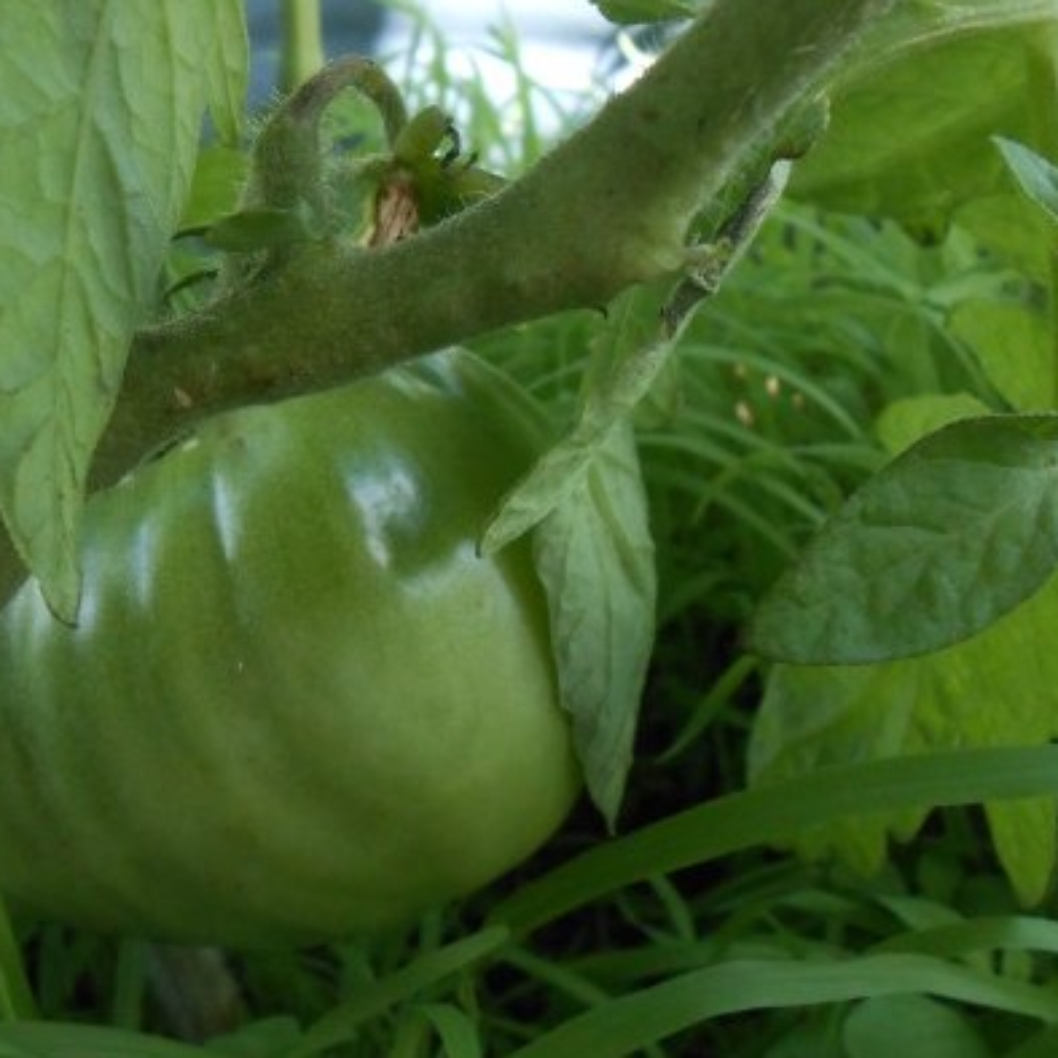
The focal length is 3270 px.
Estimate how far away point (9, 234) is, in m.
0.256
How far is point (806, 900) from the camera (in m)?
0.432
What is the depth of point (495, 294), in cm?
29.6
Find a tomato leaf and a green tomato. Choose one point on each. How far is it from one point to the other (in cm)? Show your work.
Tomato leaf: pixel (600, 608), depth ≈ 38.4 cm
Green tomato: pixel (283, 680), depth ≈ 37.3 cm
Offset across the image ≈ 3.8 cm
Depth offset = 38.4 - 37.3 = 1.1 cm
Straight-line distance = √(offset across the image² + depth offset²) = √(3.8² + 1.1²) = 4.0 cm
